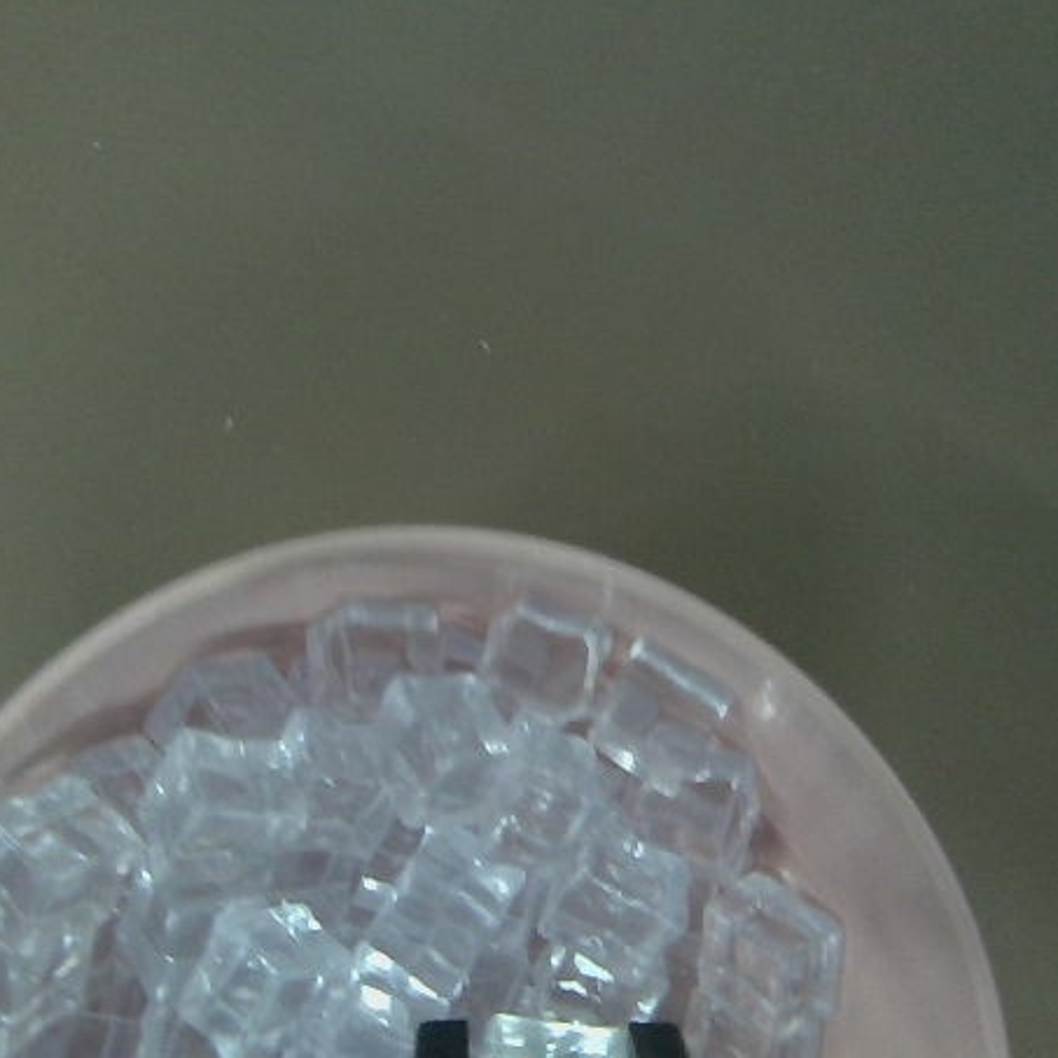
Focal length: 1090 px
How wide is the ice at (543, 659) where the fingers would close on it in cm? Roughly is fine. I'd say 2 cm.
